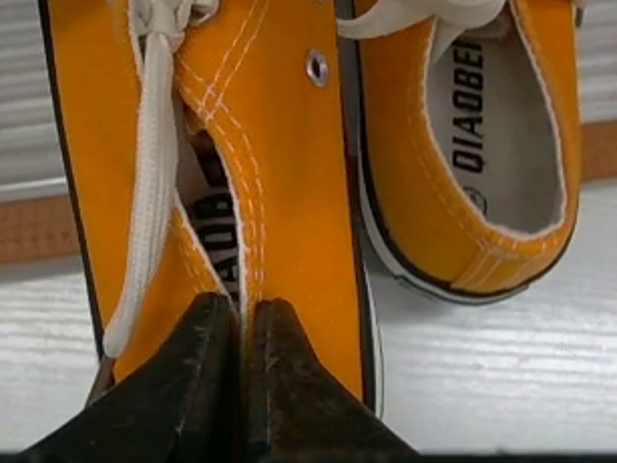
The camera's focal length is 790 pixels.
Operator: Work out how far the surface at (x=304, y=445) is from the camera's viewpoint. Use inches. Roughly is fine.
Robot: Roughly 3 inches.
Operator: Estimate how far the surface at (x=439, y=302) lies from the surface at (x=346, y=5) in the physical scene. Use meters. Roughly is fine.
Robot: Roughly 0.11 meters.
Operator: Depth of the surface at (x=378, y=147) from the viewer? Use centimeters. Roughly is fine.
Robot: Roughly 23 centimeters.
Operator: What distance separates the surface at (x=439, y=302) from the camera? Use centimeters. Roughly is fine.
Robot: Roughly 28 centimeters.
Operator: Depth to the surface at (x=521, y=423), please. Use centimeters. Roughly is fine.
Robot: Roughly 27 centimeters.
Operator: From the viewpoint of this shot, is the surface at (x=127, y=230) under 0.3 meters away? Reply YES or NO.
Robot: YES.
